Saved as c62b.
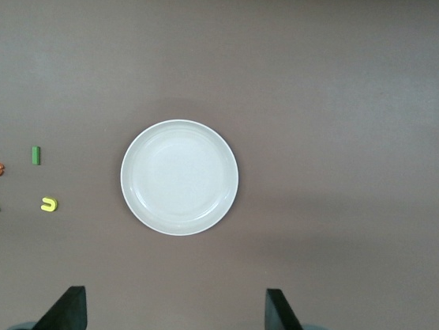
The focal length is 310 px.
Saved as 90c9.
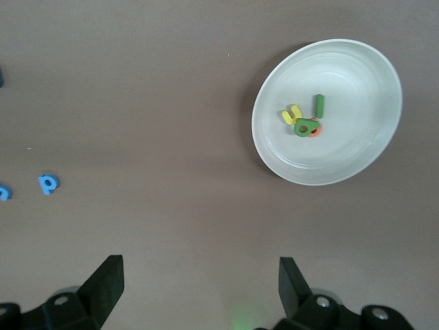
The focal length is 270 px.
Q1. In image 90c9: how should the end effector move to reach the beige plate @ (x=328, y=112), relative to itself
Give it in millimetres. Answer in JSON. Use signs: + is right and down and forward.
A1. {"right_mm": 163, "down_mm": -110, "forward_mm": 219}

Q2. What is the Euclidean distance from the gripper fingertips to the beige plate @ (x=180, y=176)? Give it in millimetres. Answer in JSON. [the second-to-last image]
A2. {"result_mm": 379}

